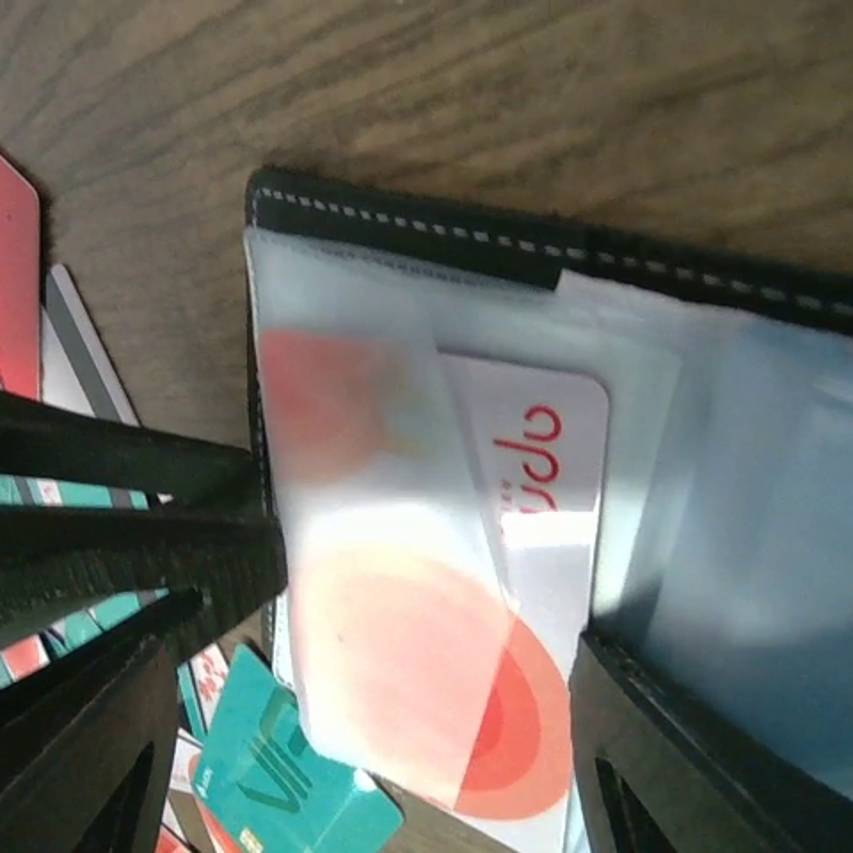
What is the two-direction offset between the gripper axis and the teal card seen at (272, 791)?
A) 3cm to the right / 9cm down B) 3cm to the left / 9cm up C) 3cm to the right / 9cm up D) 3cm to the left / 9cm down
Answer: D
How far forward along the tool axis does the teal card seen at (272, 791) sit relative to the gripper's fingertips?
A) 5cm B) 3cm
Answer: A
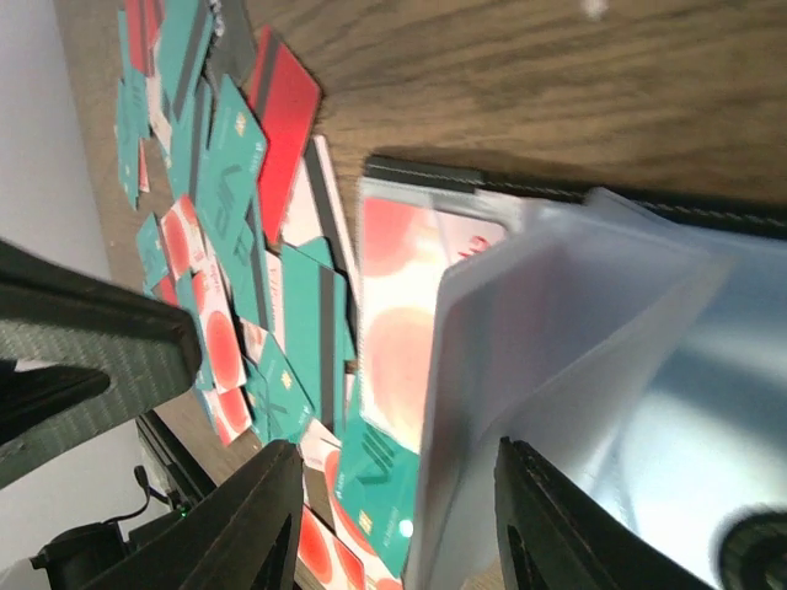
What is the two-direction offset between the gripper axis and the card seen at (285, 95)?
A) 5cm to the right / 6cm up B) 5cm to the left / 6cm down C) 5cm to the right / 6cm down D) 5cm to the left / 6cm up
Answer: D
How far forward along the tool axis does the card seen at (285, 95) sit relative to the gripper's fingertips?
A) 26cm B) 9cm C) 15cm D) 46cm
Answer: C
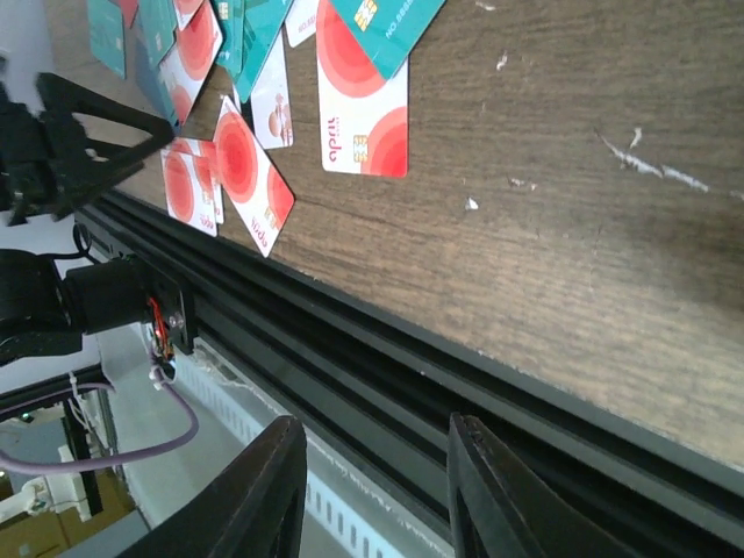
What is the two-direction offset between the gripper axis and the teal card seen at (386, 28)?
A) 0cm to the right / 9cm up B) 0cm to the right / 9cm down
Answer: A
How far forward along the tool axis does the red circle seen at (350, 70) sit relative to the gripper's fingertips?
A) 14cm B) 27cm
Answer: A
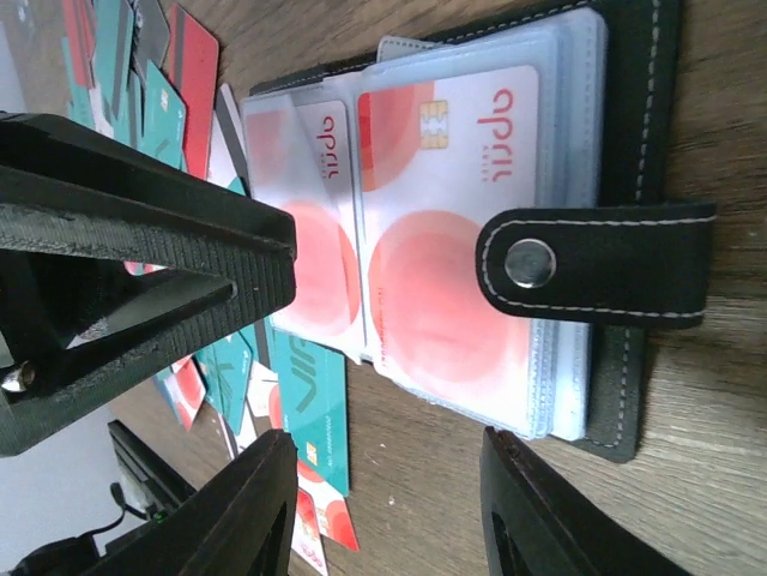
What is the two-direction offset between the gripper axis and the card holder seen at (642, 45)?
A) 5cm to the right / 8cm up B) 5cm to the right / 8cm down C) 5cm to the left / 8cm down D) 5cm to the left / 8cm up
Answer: A
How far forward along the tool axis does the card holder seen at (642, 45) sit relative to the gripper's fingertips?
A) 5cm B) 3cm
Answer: B
